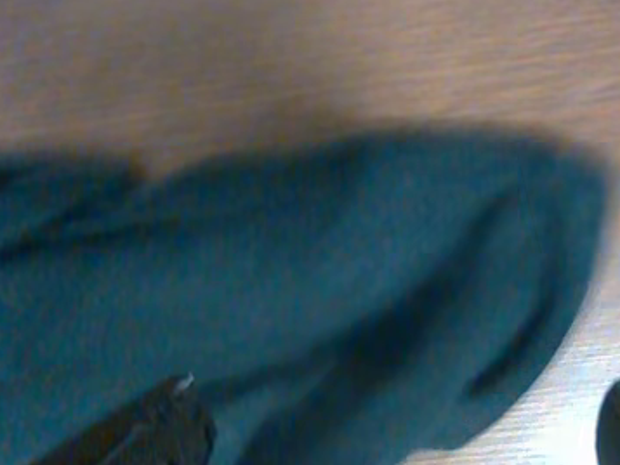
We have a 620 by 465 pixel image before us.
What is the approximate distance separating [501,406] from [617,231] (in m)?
0.074

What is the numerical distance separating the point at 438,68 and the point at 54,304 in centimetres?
16.1

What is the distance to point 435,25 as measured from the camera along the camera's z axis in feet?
0.640

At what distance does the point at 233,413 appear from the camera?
0.681ft

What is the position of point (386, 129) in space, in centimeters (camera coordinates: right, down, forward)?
(2.8, -3.7, 19.8)

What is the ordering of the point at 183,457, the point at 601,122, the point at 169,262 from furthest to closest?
the point at 169,262 > the point at 601,122 > the point at 183,457

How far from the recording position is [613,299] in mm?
182

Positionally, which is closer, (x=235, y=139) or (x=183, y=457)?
(x=183, y=457)

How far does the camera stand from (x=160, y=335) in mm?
213

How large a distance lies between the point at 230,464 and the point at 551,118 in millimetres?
168

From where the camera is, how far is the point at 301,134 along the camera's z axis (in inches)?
8.05

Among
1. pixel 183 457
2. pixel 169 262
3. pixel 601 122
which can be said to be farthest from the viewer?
pixel 169 262

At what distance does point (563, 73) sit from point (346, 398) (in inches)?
5.42

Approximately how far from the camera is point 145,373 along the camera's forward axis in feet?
0.705

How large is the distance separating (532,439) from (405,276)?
0.072 meters

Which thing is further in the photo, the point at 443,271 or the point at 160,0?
the point at 160,0

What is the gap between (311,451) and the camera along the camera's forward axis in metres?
0.201

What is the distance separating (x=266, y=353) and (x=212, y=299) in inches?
1.06

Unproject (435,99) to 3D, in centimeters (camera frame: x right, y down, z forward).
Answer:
(4.4, -4.7, 19.5)

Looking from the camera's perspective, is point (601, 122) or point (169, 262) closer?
point (601, 122)

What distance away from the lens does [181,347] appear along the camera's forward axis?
212mm

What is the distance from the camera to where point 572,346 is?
0.185 metres

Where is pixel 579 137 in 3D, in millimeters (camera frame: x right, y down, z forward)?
(94, -33, 185)
